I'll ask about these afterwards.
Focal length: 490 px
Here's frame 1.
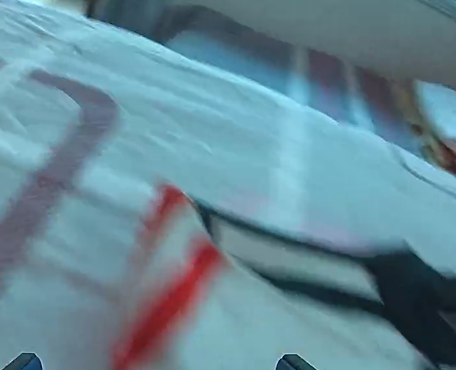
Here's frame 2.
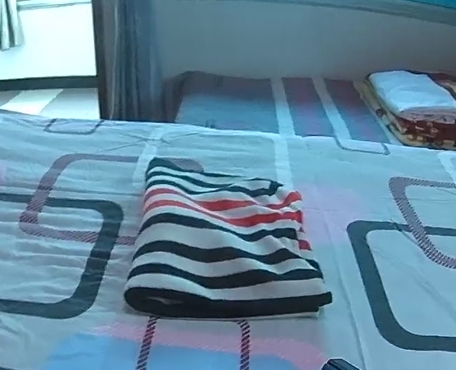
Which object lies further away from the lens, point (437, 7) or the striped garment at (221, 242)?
Point (437, 7).

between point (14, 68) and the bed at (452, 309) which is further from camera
Point (14, 68).

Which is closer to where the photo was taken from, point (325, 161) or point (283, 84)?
Point (325, 161).

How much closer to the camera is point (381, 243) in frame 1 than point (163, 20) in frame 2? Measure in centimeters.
187.8 cm.

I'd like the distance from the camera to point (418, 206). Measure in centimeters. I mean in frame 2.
74.3 cm.

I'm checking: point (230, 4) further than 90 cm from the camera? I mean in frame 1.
Yes.

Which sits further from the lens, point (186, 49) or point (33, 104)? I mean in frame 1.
Point (186, 49).

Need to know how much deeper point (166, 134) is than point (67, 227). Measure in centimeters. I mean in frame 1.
10.0 cm.

